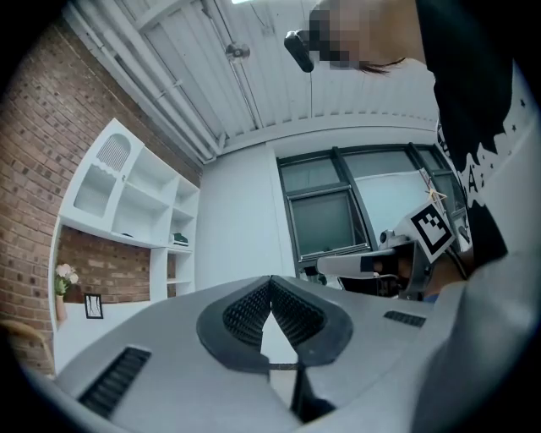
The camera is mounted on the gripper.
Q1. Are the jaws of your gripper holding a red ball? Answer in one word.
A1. No

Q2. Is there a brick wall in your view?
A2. Yes, on the left.

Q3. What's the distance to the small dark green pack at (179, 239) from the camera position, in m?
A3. Its depth is about 0.90 m.

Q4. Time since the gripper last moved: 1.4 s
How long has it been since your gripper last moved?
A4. My gripper last moved 1.4 s ago.

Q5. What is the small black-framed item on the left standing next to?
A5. A vase of flowers.

